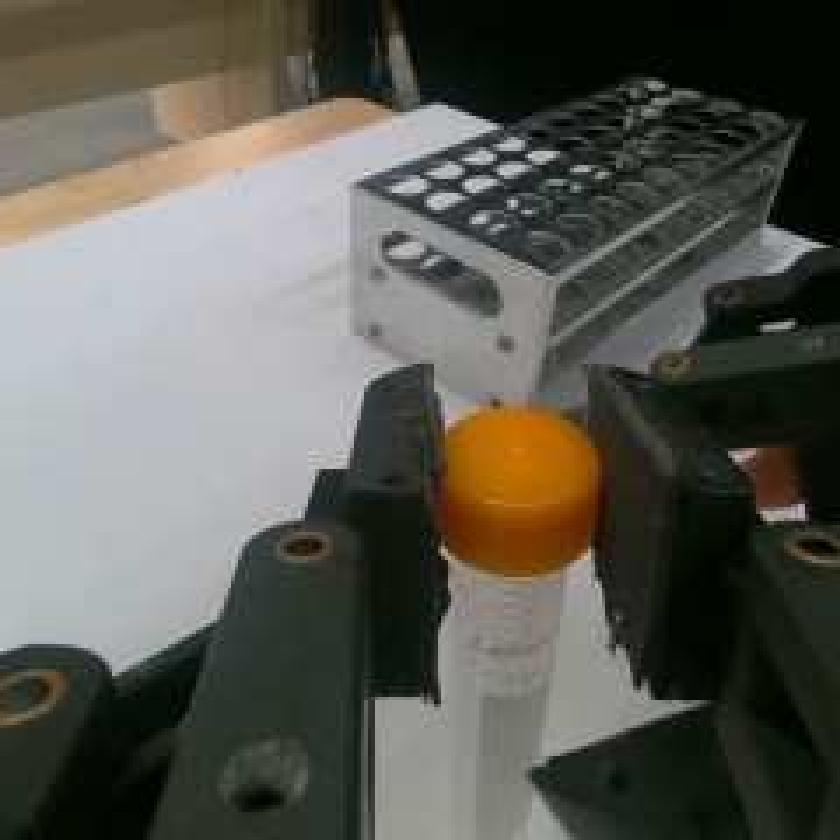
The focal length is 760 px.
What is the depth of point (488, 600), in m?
0.098
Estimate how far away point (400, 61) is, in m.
1.514
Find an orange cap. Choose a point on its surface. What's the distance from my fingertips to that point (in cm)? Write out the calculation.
Where the fingertips would meet: at (501, 433), depth ≈ 11.2 cm
Orange cap: at (519, 491), depth ≈ 9.1 cm
Ahead = object depth - fingertip depth = 9.1 - 11.2 = -2.1 cm
Right of the fingertips ≈ 0.0 cm
Down from the fingertips ≈ 0.7 cm
Distance = √(ahead² + right² + down²) = √((-2.1)² + 0.0² + 0.7²) = 2.2 cm
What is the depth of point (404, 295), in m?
0.325
